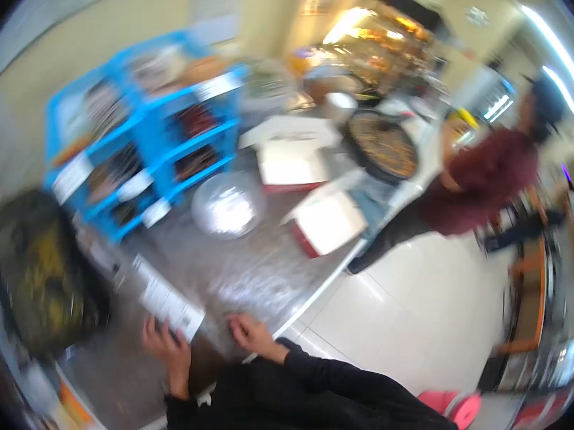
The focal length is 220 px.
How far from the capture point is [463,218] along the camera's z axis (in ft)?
3.650

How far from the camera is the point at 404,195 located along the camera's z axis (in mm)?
813

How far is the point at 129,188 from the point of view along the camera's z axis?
35.2 cm

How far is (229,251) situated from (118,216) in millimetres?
322

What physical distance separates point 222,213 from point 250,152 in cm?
20.0

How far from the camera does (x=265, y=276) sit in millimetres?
551

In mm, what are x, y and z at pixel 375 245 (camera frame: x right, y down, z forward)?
(513, 177, 1202)

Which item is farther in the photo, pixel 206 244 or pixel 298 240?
pixel 298 240

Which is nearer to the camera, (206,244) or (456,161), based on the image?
(206,244)

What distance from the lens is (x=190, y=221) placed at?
532mm

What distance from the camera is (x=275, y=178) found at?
2.016 ft

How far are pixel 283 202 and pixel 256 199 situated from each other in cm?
8.4

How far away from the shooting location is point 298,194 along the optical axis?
0.649m

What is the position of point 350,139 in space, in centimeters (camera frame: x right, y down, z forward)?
(23.3, -27.5, 75.4)

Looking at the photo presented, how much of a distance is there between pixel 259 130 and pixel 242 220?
0.250 meters

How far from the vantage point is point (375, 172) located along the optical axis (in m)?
0.753

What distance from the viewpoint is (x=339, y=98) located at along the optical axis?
2.357 ft

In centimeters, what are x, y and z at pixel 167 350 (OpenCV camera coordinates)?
(-25.5, 29.0, 35.5)

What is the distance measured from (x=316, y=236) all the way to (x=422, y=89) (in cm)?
149.6

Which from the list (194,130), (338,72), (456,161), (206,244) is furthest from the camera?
(338,72)

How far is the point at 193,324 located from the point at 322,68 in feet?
3.086

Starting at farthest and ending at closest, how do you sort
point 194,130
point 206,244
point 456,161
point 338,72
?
point 338,72 → point 456,161 → point 206,244 → point 194,130
